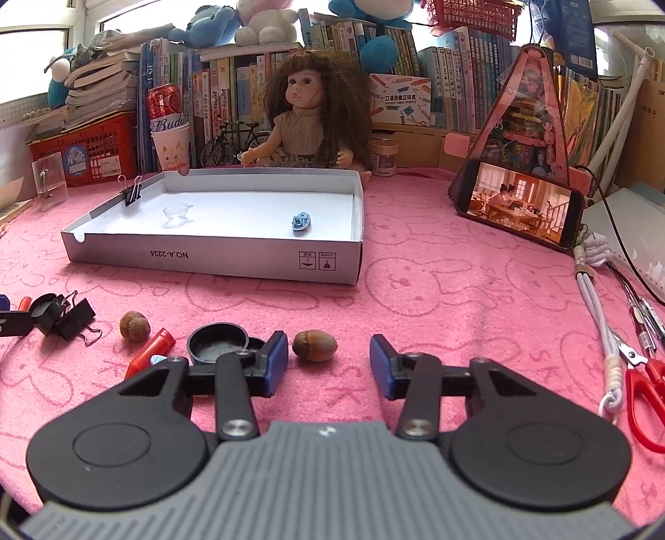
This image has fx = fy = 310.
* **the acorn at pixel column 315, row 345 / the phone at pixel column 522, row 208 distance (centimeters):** 31.5
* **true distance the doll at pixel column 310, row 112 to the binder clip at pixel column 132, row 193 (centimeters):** 29.6
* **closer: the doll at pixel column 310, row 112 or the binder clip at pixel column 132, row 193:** binder clip
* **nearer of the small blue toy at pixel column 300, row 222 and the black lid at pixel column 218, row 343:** black lid
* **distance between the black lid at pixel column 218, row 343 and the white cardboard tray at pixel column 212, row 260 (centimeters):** 9.7
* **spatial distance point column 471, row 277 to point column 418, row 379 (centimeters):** 19.4
